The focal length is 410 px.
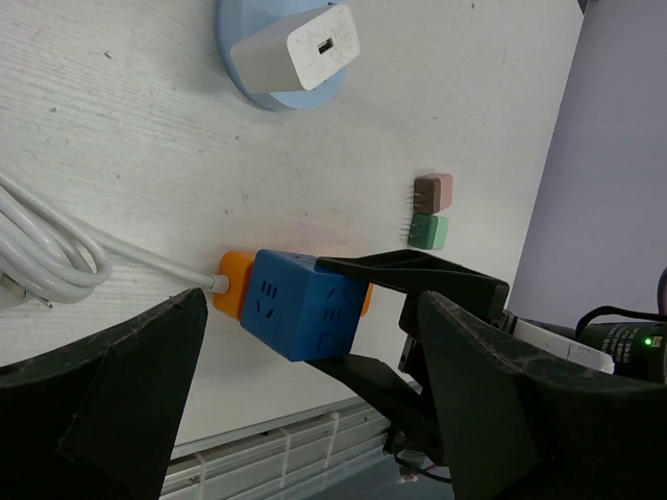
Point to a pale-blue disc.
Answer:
(245, 89)

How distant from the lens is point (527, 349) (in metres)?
0.090

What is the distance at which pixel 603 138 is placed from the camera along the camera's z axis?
29.62 inches

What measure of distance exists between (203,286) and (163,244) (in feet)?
0.155

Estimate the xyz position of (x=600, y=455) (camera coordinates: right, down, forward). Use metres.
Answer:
(0.037, 0.027, 0.055)

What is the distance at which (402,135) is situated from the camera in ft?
1.437

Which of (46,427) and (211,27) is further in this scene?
(211,27)

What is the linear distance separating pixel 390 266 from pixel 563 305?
65.4 cm

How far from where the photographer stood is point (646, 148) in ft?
2.332

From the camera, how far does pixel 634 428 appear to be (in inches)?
1.91

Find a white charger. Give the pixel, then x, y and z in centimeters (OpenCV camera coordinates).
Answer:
(297, 47), at (-1.5, -11.0, 21.7)

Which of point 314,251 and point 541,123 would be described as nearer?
point 314,251

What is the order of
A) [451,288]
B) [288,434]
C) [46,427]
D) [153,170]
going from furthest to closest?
1. [288,434]
2. [153,170]
3. [451,288]
4. [46,427]

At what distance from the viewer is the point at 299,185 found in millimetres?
352

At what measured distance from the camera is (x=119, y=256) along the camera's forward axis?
26.0 cm

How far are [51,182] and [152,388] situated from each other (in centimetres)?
17.6

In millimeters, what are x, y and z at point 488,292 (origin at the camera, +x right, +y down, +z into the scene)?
(87, 21, 219)

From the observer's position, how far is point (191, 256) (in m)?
0.295

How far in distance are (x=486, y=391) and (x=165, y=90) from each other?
0.254 m
